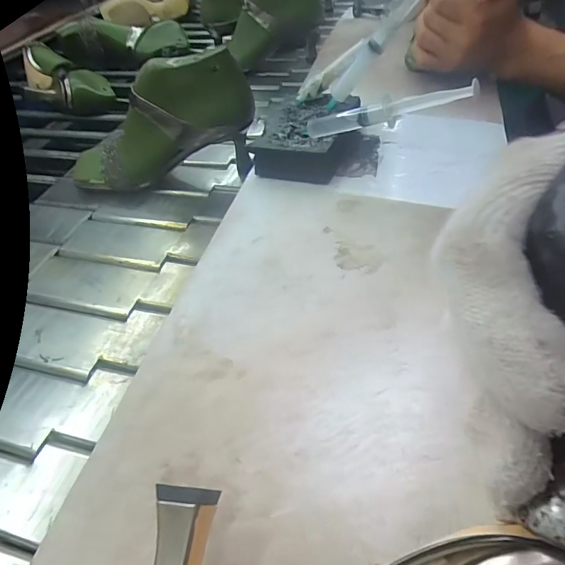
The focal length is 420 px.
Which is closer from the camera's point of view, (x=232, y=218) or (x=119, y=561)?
(x=119, y=561)

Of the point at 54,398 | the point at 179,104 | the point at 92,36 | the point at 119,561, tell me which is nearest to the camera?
the point at 119,561

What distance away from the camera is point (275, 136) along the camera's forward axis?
1.335 feet

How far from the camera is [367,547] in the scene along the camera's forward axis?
195 millimetres

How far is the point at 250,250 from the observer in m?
0.340

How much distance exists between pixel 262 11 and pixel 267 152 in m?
0.483

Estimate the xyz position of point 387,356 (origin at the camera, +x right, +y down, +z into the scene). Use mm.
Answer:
(66, 46, 261)

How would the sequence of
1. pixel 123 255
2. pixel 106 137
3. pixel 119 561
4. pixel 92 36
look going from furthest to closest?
pixel 92 36 → pixel 106 137 → pixel 123 255 → pixel 119 561

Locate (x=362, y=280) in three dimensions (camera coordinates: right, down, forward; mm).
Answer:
(59, -1, 309)

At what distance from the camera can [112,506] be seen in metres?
0.211

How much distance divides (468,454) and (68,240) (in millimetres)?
437

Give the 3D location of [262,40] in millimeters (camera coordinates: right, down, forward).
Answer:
(-36, -443, 764)

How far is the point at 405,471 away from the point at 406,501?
0.014 m

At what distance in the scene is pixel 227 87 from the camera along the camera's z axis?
0.465m

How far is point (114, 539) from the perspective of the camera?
20.1cm

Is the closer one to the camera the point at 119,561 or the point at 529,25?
the point at 119,561

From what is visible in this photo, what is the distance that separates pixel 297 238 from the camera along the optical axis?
1.137 feet

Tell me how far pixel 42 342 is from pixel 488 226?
36.8 centimetres

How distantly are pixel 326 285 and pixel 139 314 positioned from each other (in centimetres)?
17.7

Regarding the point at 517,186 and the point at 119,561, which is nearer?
the point at 517,186

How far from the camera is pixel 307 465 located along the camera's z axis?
0.221 m

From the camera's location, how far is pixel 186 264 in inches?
16.63

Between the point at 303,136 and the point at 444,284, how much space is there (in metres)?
0.203
